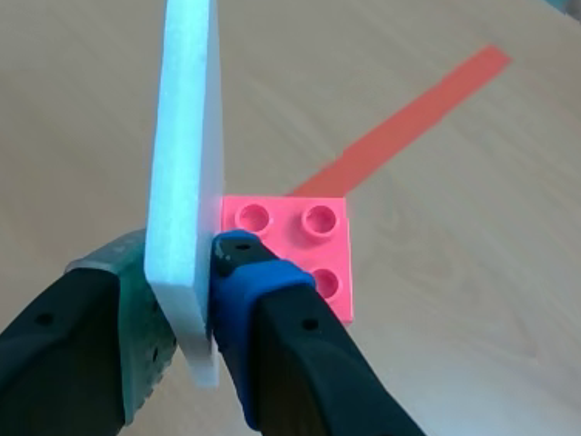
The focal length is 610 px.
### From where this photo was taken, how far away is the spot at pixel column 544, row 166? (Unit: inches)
15.5 in

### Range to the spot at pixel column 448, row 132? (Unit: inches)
15.3 in

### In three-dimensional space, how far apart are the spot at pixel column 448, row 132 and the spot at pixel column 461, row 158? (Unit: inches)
0.9 in

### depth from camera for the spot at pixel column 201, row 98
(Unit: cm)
8.1 cm

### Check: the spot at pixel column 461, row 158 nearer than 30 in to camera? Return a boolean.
true

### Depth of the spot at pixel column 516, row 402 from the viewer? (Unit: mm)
287 mm

